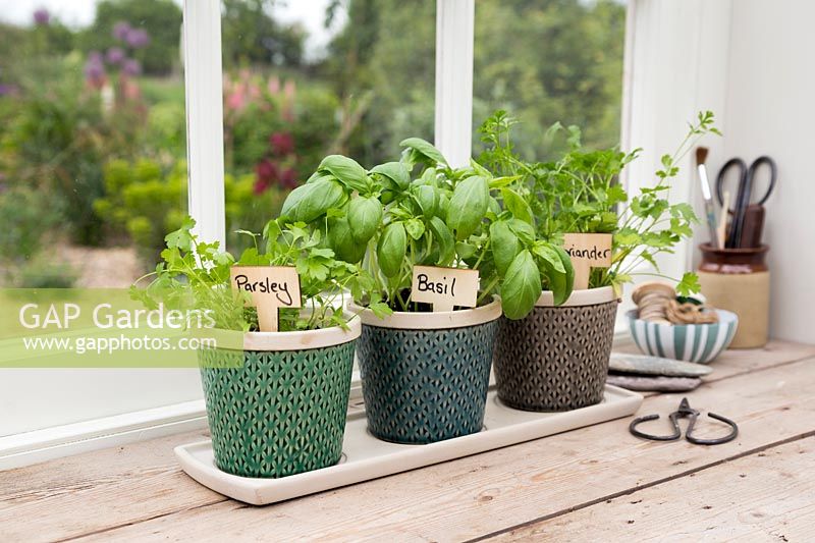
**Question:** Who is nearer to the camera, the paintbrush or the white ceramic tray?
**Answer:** The white ceramic tray

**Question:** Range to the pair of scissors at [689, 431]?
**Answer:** 4.5ft

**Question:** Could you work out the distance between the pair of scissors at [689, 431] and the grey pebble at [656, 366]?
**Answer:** 0.7ft

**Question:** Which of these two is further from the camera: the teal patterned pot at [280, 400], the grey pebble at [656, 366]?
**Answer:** The grey pebble

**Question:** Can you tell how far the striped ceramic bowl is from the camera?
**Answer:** 5.3ft

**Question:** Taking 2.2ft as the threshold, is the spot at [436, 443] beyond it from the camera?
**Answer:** Yes

